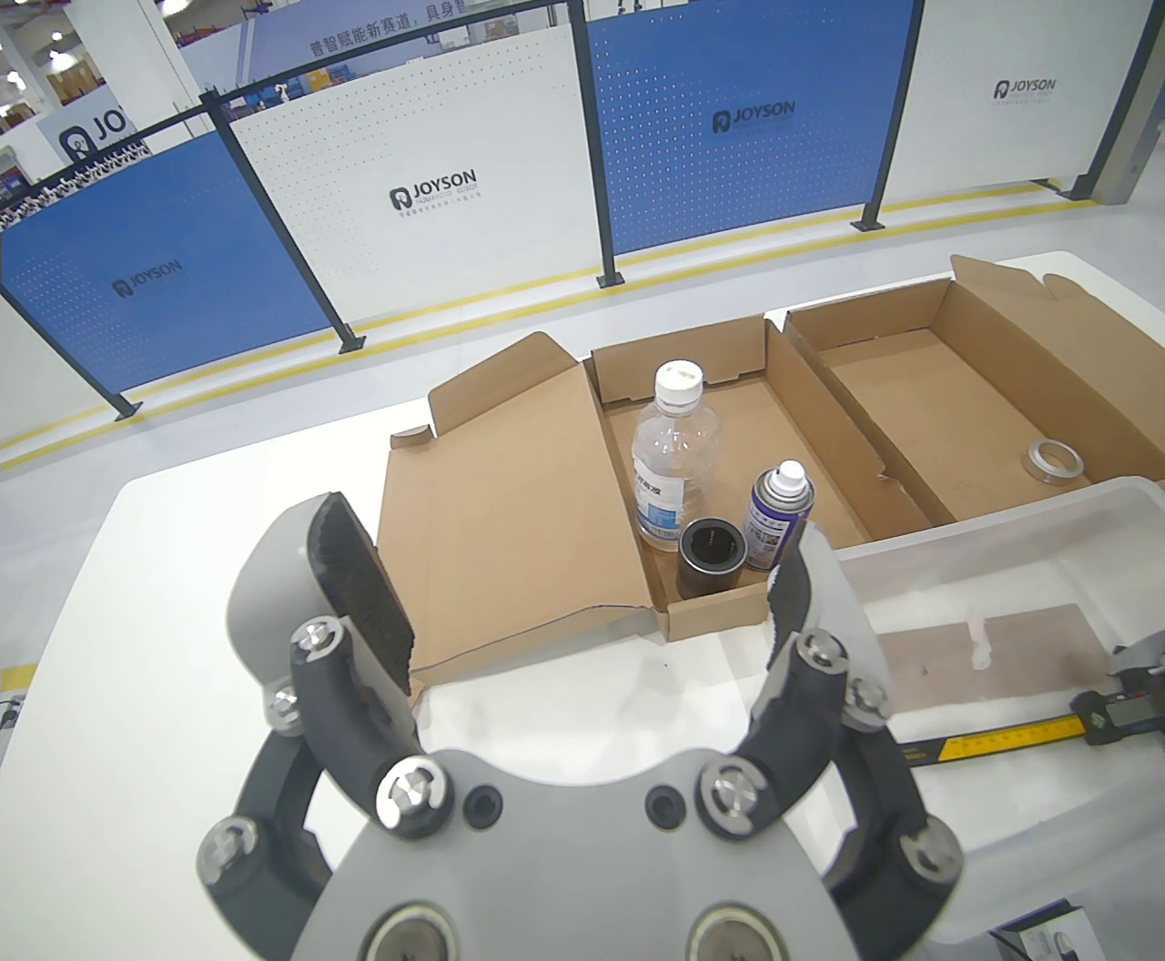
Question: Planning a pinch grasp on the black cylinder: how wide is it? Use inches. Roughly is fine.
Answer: 2 inches

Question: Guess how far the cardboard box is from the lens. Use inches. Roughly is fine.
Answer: 13 inches

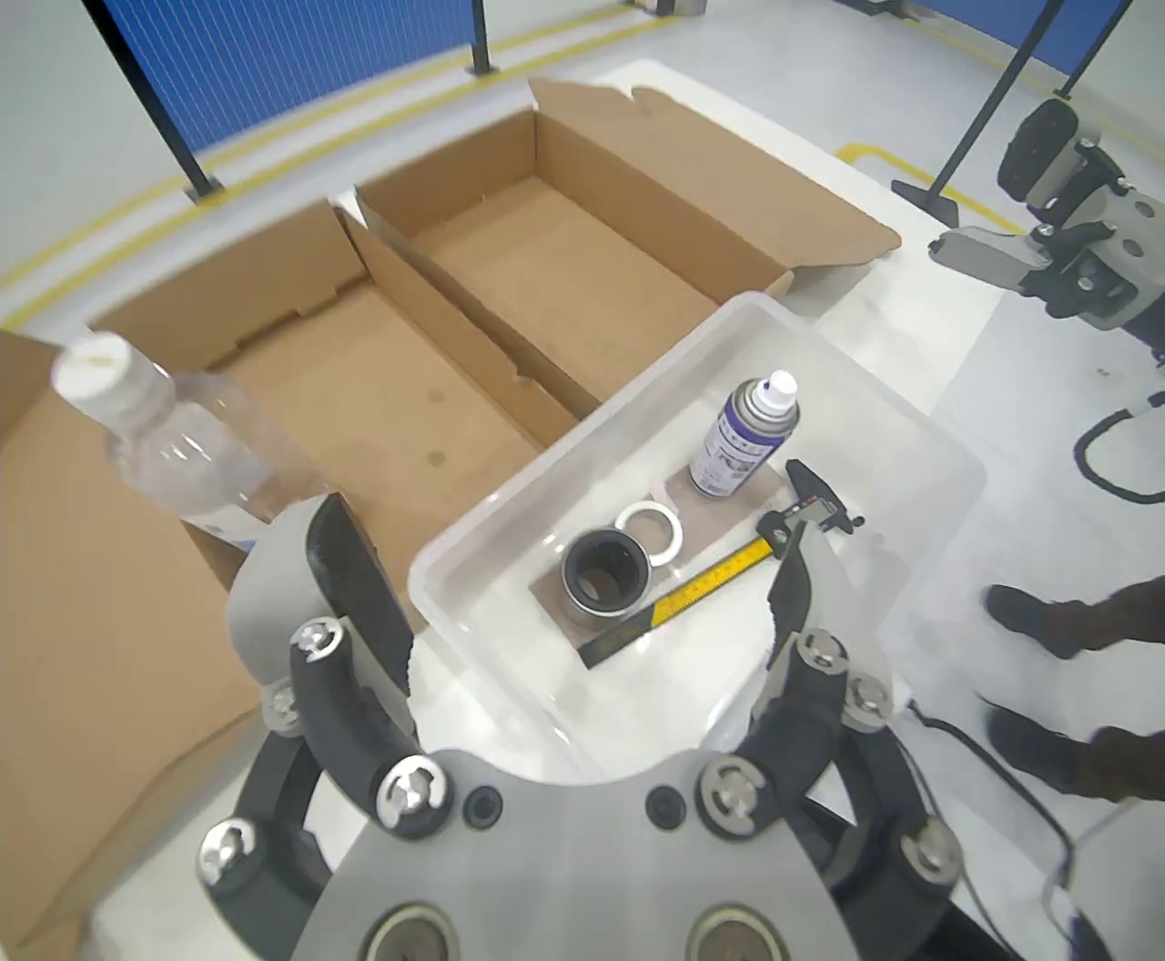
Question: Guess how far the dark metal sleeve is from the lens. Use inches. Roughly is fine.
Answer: 11 inches

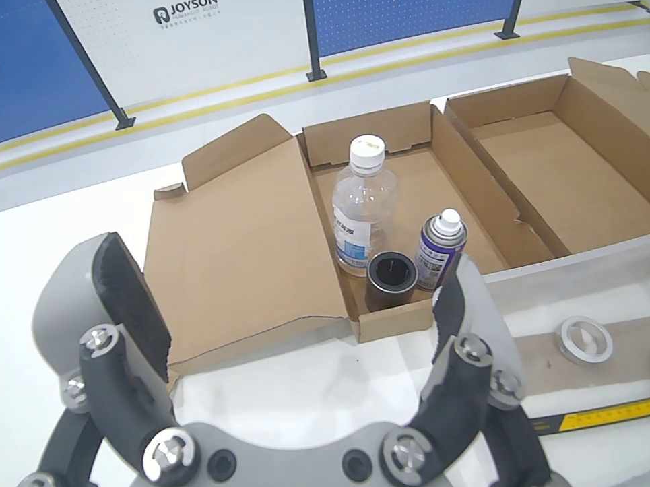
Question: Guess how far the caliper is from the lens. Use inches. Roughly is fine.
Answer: 11 inches

